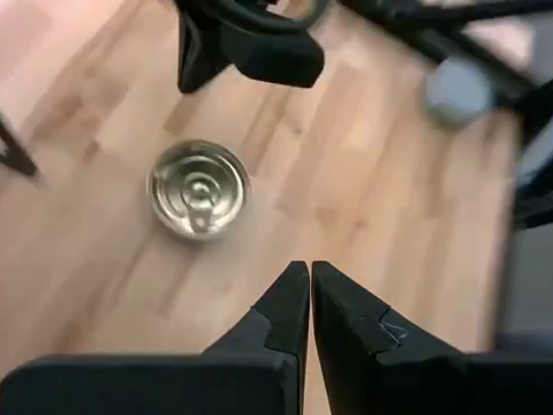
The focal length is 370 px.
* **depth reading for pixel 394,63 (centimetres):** 48.9
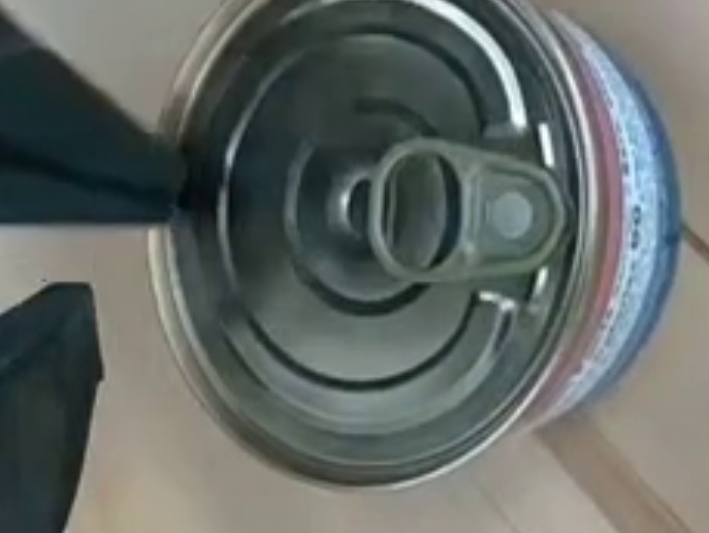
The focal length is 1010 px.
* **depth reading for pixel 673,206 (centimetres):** 16.2
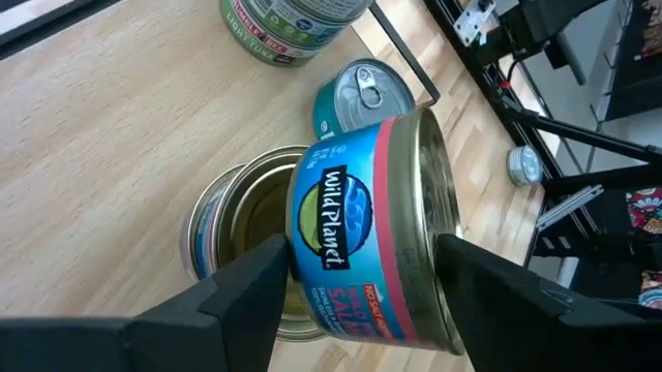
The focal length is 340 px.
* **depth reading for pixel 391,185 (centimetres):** 8.8
